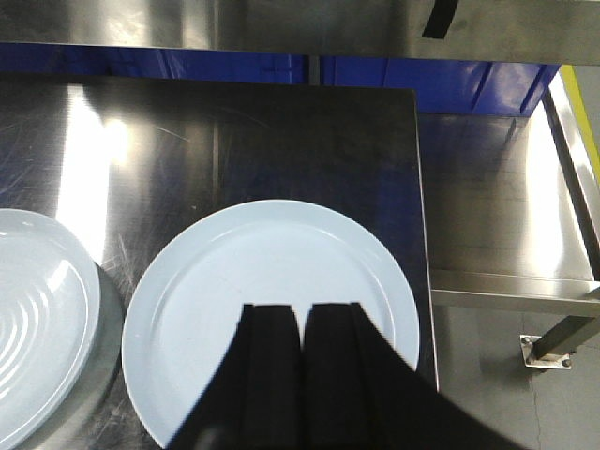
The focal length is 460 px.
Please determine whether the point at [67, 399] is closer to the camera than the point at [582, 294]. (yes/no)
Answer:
yes
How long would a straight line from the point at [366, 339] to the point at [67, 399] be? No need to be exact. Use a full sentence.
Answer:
A straight line from the point at [366, 339] to the point at [67, 399] would be 26 cm long.
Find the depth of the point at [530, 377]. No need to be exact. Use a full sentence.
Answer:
From the viewpoint of this photo, the point at [530, 377] is 103 cm away.
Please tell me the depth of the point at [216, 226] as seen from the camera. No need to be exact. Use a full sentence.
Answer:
The range from the camera to the point at [216, 226] is 34 cm.
